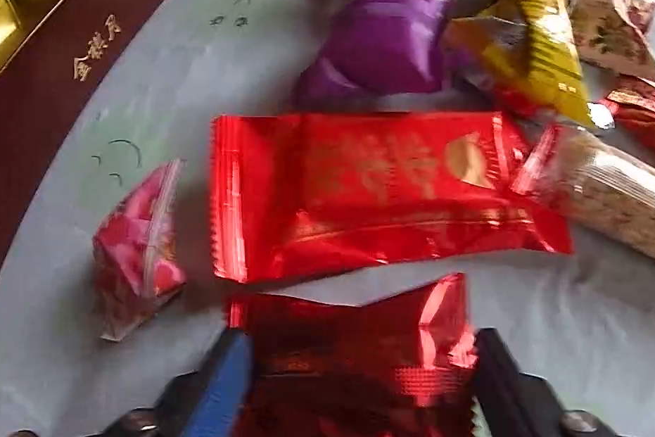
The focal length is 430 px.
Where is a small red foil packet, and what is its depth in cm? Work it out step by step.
Position in the image: (310, 195)
Opposite edges: (211, 200), (511, 191)
Apparent span = sqrt((511 - 211)^2 + (200 - 191)^2) = 300 px
True span: about 9.4 cm
Depth = focal length * true span / apparent span = 430 * 9.4 / 300 = 13.5 cm
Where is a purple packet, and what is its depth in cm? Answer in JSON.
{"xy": [380, 50], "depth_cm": 13.9}
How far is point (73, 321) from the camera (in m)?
0.133
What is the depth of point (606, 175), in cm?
11.9
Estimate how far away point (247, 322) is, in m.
0.117
